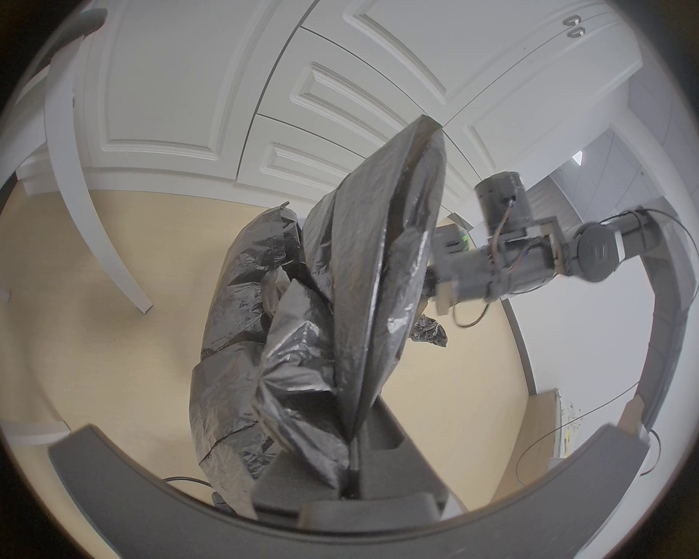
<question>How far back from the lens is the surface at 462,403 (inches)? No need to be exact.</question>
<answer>26 inches</answer>
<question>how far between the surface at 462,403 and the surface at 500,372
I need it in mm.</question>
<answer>715 millimetres</answer>
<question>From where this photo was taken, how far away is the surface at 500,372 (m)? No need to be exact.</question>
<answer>1.04 metres</answer>
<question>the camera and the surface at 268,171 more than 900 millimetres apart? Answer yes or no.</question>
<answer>no</answer>
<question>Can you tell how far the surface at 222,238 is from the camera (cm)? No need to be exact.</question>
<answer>40 centimetres</answer>
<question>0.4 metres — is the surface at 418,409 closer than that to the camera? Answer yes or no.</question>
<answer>no</answer>
